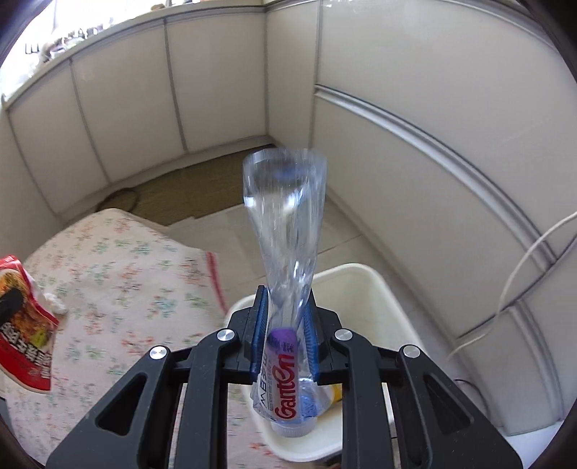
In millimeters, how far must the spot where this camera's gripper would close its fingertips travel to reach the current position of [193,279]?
224

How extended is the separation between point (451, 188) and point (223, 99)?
0.890m

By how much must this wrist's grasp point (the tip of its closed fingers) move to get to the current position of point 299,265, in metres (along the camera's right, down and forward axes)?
(0.005, -0.025, -0.035)

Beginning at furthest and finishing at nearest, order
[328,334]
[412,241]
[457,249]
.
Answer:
1. [412,241]
2. [457,249]
3. [328,334]

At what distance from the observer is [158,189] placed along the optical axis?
0.861 meters

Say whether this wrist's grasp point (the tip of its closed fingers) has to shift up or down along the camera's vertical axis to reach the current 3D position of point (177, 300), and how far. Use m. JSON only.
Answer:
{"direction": "down", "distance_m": 0.048}

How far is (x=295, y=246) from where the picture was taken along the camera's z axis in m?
0.095

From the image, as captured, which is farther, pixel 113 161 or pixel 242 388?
pixel 113 161

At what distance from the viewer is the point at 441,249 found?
15.12 inches

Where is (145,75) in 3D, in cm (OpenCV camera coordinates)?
(-52.4, -61.6, 54.7)

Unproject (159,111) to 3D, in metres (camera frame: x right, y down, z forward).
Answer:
(-0.501, -0.514, 0.687)

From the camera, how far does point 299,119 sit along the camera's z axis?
2.331 feet

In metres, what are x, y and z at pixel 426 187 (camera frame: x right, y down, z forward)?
(0.286, -0.102, 0.373)

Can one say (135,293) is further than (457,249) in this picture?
No

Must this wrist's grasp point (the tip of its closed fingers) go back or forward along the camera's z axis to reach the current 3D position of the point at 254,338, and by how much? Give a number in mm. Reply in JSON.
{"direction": "back", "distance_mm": 53}

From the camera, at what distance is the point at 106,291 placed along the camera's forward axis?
26.7cm

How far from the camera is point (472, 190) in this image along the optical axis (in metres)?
0.271

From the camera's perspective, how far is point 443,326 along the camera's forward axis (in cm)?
42.2

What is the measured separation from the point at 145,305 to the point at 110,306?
0.070m

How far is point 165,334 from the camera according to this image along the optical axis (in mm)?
240

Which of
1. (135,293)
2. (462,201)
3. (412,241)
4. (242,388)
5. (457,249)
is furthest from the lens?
(412,241)

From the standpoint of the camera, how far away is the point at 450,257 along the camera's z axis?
36.3 cm

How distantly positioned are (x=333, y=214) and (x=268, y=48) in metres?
0.742

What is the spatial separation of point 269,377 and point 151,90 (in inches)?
38.00

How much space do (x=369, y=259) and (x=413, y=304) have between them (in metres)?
0.195

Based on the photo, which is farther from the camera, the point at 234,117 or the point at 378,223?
the point at 234,117
